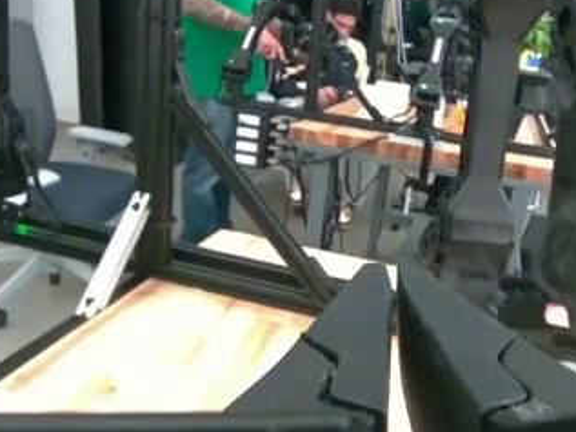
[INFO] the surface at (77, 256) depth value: 781 millimetres.
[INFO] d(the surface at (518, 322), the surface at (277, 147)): 1503 millimetres.
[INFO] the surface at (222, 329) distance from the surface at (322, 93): 1416 millimetres.
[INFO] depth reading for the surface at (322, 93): 1948 millimetres.
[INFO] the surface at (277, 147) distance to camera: 1834 millimetres.
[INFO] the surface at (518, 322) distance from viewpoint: 367 millimetres.
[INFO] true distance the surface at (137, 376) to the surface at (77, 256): 269 millimetres.
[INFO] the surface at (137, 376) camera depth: 564 millimetres.
